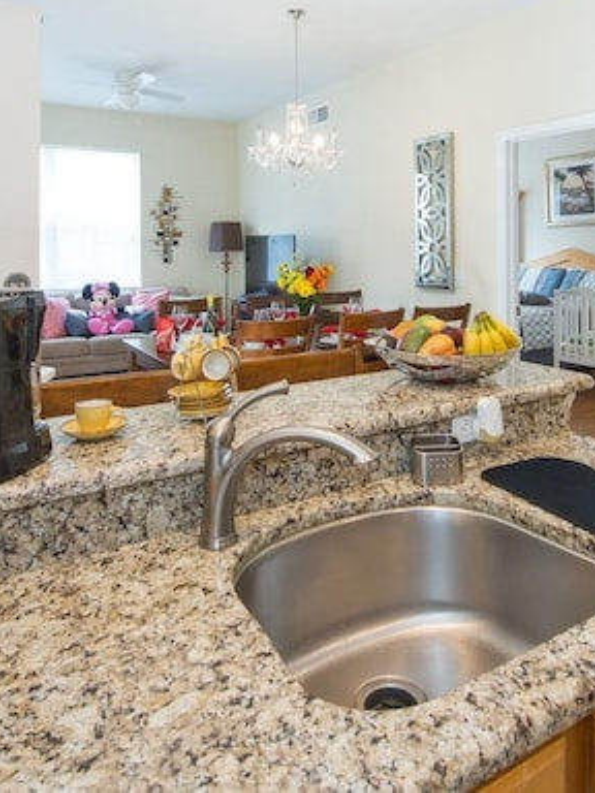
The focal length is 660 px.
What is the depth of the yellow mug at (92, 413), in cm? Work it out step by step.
Edges: (74, 415), (114, 415)
Real span: about 7.0 cm
Span in the image = 114 - 74 = 40 px
Depth = focal length * real span / span in the image = 660 * 7.0 / 40 = 115.5 cm
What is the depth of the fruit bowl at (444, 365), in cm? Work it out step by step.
Edges: (372, 349), (518, 354)
Real span: about 33.2 cm
Span in the image = sqrt((518 - 372)^2 + (354 - 349)^2) = 146 px
Depth = focal length * real span / span in the image = 660 * 33.2 / 146 = 150.1 cm
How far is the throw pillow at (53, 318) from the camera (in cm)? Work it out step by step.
Edges: (58, 296), (52, 338)
Real span: about 34.1 cm
Span in the image = sqrt((58 - 52)^2 + (338 - 296)^2) = 42 px
Depth = focal length * real span / span in the image = 660 * 34.1 / 42 = 535.9 cm
